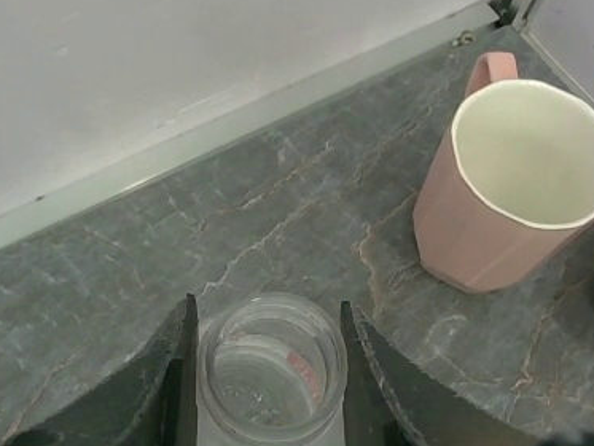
(1) is the camera less than 8 inches away from the point at column 258, row 54
A: Yes B: No
Solution: B: No
(2) Please report the distance between the lens and the point at column 131, row 346.
A: 45.2 inches B: 13.8 inches C: 25.0 inches D: 7.6 inches
Solution: B: 13.8 inches
(3) Distance to the point at column 483, row 66 exceeds distance to the point at column 150, row 421 by how much?
A: 10.2 inches B: 17.8 inches
Solution: A: 10.2 inches
(4) Guess how far the point at column 117, row 346 is from the lens.
A: 6.3 inches B: 13.8 inches C: 2.9 inches
Solution: B: 13.8 inches
(5) what is distance of the point at column 5, row 300 to the camera
A: 22.2 inches B: 35.0 inches C: 55.4 inches D: 14.0 inches
Solution: D: 14.0 inches
(6) How far does the point at column 113, row 77 lie from the point of view of this shot?
A: 8.3 inches B: 14.1 inches
Solution: B: 14.1 inches
(7) If you measured straight from the point at column 113, row 77 to the point at column 258, row 54 with a ruler, what would you get?
A: 2.2 inches B: 4.0 inches
Solution: B: 4.0 inches
